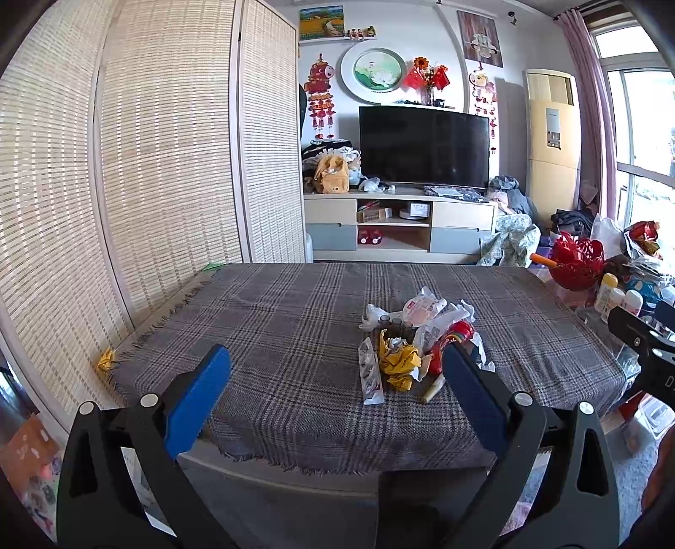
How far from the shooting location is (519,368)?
33.1 cm

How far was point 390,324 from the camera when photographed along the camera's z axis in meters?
0.433

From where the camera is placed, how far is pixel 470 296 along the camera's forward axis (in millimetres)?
555

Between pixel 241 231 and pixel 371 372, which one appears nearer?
pixel 371 372

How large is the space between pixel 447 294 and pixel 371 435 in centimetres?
39.5

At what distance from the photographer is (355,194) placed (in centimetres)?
166.3

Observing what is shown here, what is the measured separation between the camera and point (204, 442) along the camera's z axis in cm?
32.6

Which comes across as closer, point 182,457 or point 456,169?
point 182,457

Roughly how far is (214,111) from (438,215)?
4.692 feet

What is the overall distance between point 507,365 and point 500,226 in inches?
63.88

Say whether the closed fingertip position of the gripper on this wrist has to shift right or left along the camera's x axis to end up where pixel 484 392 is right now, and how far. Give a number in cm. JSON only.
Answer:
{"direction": "right", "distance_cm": 5.0}

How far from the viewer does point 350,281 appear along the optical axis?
653 mm

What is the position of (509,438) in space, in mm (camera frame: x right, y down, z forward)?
(50, 49, 52)

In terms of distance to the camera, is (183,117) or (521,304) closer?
(521,304)

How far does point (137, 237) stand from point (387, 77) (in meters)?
2.114

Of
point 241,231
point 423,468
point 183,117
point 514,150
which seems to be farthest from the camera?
point 514,150

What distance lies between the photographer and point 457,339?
0.352 meters

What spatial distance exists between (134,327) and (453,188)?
2.065 metres

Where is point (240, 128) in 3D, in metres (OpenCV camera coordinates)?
(-0.330, -0.482, 0.731)

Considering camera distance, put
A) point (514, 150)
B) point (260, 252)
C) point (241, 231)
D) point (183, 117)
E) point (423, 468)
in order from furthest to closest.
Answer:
point (514, 150) → point (260, 252) → point (241, 231) → point (183, 117) → point (423, 468)

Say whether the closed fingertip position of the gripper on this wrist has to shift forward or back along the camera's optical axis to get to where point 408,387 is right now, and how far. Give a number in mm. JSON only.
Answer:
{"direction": "forward", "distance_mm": 175}

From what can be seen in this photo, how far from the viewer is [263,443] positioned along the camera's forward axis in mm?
296

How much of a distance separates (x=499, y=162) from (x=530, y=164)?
0.331 meters

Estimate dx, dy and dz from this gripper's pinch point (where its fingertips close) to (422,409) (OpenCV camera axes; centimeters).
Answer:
(11.0, 14.4, 16.3)

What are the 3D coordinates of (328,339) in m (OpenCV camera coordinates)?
(-0.018, 0.117, 0.444)

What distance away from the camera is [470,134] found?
5.537 ft

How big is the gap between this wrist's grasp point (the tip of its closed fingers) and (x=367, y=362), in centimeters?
25.5
